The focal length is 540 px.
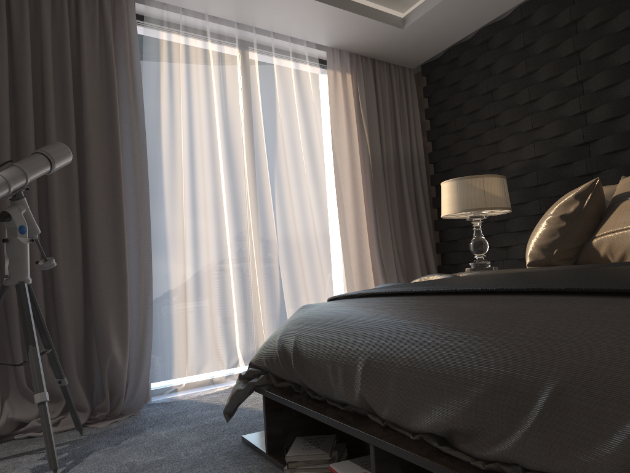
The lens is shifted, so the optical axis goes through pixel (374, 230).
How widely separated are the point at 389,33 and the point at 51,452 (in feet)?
11.3

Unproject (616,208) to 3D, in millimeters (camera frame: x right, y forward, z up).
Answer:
(964, 2160, 90)

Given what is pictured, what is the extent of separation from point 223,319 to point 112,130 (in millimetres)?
1345

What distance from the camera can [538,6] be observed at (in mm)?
3738

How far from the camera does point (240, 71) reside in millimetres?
3890

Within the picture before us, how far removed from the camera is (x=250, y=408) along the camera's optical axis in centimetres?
291

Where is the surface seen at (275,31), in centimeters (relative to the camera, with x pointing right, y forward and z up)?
(-73, 399, 147)

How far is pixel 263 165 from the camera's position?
3.83 metres

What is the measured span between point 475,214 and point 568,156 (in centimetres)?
71

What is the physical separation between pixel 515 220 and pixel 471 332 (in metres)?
2.84

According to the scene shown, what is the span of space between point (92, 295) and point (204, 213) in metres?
0.87

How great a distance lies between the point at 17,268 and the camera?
89.1 inches

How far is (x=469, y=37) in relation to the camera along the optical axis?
4.43 m

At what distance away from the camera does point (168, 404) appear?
3.14 metres

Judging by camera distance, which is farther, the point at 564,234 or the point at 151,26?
the point at 151,26

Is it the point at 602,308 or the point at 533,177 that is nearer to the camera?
the point at 602,308

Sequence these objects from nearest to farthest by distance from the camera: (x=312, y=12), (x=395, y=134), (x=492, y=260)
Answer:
1. (x=312, y=12)
2. (x=492, y=260)
3. (x=395, y=134)

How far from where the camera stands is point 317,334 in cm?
182

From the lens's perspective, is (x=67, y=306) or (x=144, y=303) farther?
(x=144, y=303)

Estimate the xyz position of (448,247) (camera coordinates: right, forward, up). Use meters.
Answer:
(0.63, 4.64, -0.14)

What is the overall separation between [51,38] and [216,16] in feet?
3.61

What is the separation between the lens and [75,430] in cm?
270

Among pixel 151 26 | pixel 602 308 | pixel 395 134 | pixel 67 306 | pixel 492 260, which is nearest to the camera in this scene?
pixel 602 308
